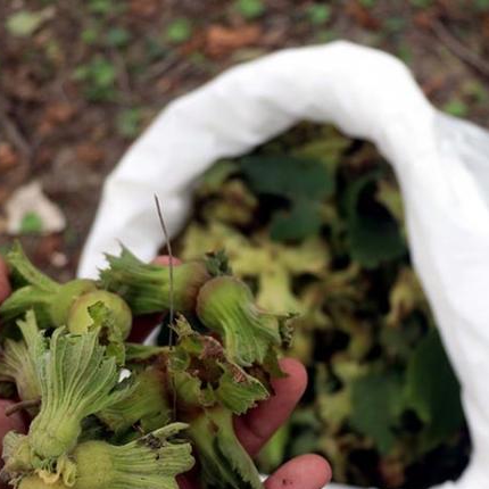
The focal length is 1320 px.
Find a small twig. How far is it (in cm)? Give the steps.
Location: (171, 299)
Edge pixels: (157, 195), (173, 415)
Apparent size = √((173 − 157)² + (415 − 195)²) = 221 px
Actual size ≈ 7.2 cm
Distance = focal length × actual size ÷ apparent size = 1320 × 7.2 ÷ 221 = 43.0 cm
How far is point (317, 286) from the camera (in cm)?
59.7
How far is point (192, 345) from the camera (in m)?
0.415
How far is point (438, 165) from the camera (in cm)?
53.5
